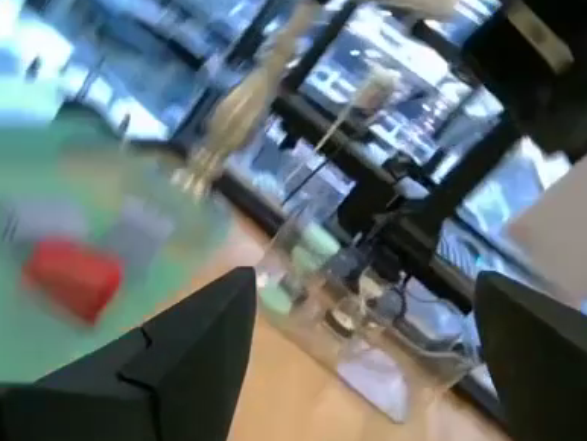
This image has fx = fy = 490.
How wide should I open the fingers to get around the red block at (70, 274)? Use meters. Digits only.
0.061
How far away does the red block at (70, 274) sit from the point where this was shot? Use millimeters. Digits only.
319
